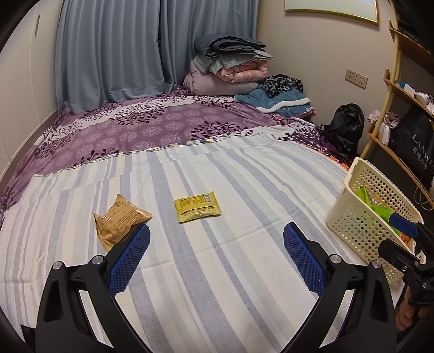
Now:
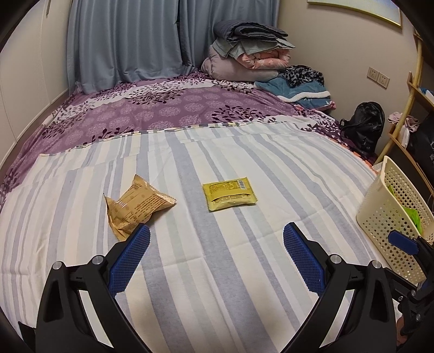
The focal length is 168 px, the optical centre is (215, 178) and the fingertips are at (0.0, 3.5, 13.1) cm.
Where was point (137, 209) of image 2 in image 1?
[119, 222]
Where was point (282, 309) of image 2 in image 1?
[245, 307]
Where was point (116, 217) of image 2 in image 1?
[102, 229]
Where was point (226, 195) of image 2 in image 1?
[193, 208]
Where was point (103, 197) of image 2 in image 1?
[92, 213]
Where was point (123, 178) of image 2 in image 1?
[109, 196]
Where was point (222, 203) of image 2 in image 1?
[189, 215]
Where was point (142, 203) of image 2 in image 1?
[123, 218]
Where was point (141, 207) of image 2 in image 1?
[122, 221]
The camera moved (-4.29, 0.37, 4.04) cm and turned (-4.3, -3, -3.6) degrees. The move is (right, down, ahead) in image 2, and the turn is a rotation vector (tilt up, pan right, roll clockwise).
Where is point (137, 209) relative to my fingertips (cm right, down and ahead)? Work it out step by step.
In image 1: (119, 222)
Lens distortion: too large to triangulate
Estimated depth ≈ 20.4 cm
Right of the camera ≈ -10.4 cm
Down from the camera ≈ 4.2 cm
From the fingertips = (right, down, depth) − fingertips = (-10.4, 4.2, 20.4) − (0.0, 3.5, 13.1) = (-10.4, 0.7, 7.3) cm
Would the fingertips close on that exact spot? no
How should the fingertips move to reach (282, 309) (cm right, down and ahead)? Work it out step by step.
In image 1: (245, 307)
Lens distortion: too large to triangulate
Estimated depth ≈ 14.5 cm
Right of the camera ≈ 8.3 cm
Down from the camera ≈ 16.2 cm
From the fingertips = (right, down, depth) − fingertips = (8.3, 16.2, 14.5) − (0.0, 3.5, 13.1) = (8.3, 12.7, 1.4) cm
Would the fingertips close on that exact spot? no
